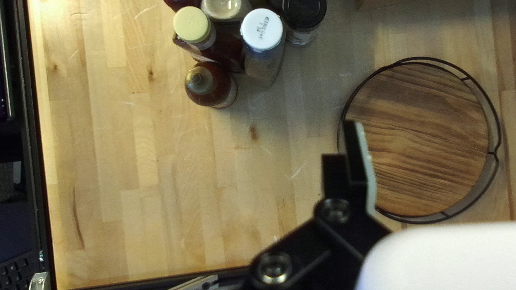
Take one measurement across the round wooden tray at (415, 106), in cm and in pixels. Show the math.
Actual size ≈ 24.9 cm
Edges: (398, 62), (456, 214)
Size in pixels = √((456 − 398)² + (214 − 62)²) = 163 px
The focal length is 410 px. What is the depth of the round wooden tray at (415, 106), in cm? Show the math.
Distance from the camera = focal length × actual size ÷ size in pixels = 410 × 24.9 ÷ 163 = 62.6 cm
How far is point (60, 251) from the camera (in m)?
0.593
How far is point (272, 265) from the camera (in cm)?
9.4
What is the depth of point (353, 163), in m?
0.119
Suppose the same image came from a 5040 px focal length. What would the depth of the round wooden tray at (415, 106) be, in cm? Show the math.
Distance from the camera = focal length × actual size ÷ size in pixels = 5040 × 24.9 ÷ 163 = 769.9 cm
